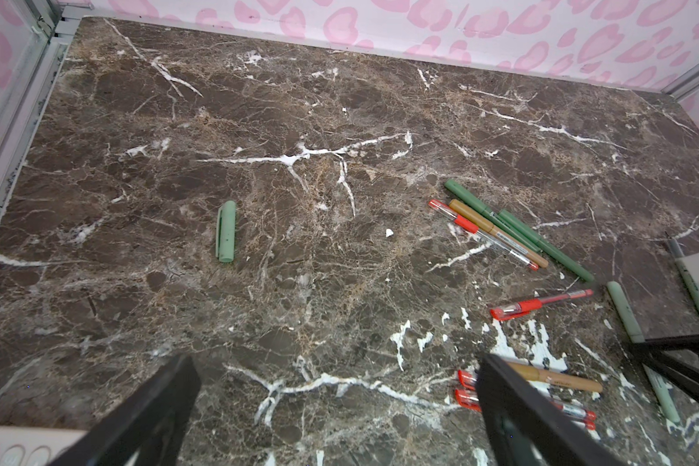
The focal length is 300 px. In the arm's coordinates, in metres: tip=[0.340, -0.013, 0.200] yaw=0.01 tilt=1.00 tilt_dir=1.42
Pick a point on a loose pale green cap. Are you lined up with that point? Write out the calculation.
Loose pale green cap: at (226, 232)
Going straight down, the gripper lands at: (284, 374)
Gap right in the image ≈ -0.066 m
Gap up in the image ≈ 0.114 m
Image right, in the arm's axes = (cos(yaw), sin(yaw)) = (cos(0.01), sin(0.01)) = (1.000, 0.010)
Image up, in the arm's axes = (-sin(yaw), cos(yaw)) = (-0.010, 1.000)
Move = gap right × image right + gap up × image up = -0.066 × (1.000, 0.010) + 0.114 × (-0.010, 1.000) = (-0.067, 0.113) m
Goal = tip + move = (0.340, -0.013) + (-0.067, 0.113) = (0.273, 0.100) m
Length of the move = √((-0.067)² + 0.113²) = 0.131 m
Lined up (within 0.02 m)? 0.131 ≥ 0.02, so no
